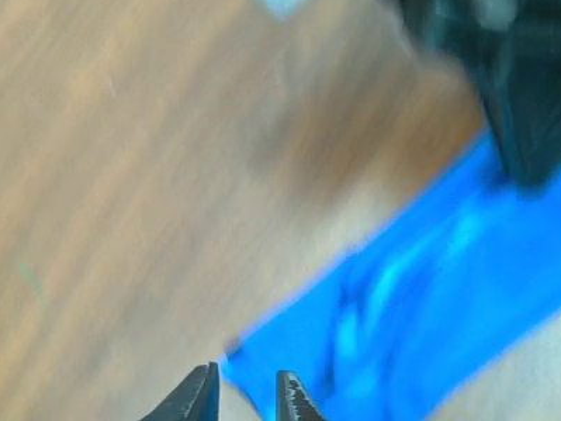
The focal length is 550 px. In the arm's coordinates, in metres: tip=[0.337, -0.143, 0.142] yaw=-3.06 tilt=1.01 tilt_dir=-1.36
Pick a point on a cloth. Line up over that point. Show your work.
Cloth: at (481, 258)
Going straight down, the gripper lands at: (304, 379)
Error right in the picture ≈ 0.083 m
Error up in the picture ≈ 0.056 m
Picture right, in the arm's axes = (cos(yaw), sin(yaw)) = (cos(-3.06), sin(-3.06)) = (-0.997, -0.082)
Picture up, in the arm's axes = (-sin(yaw), cos(yaw)) = (0.082, -0.997)
Move = error right · picture right + error up · picture up = 0.083 · (-0.997, -0.082) + 0.056 · (0.082, -0.997) = (-0.078, -0.063) m
Goal = tip + move = (0.337, -0.143) + (-0.078, -0.063) = (0.259, -0.206) m
Length of the move = √((-0.078)² + (-0.063)²) = 0.100 m
Lined up to begin with (within 0.02 m)? 0.100 ≥ 0.02, so no
